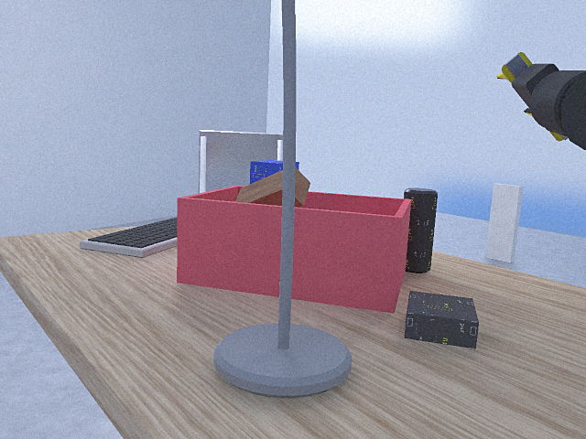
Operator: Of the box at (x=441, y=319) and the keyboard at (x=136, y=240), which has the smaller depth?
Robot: The box.
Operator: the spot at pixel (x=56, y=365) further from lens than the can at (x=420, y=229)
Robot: Yes.
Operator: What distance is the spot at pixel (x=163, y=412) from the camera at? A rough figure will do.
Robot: 0.37 metres.
